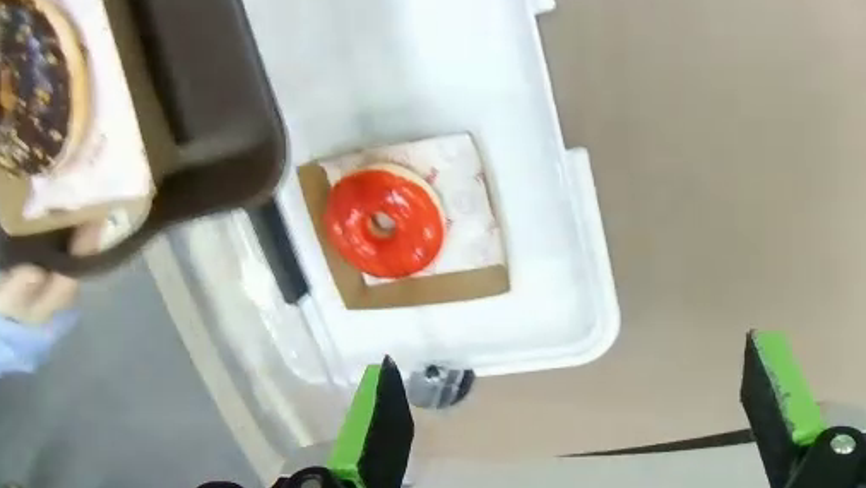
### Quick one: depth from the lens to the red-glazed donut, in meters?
0.458 metres

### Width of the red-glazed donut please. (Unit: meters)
0.091 metres

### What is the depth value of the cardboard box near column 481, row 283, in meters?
0.476 metres

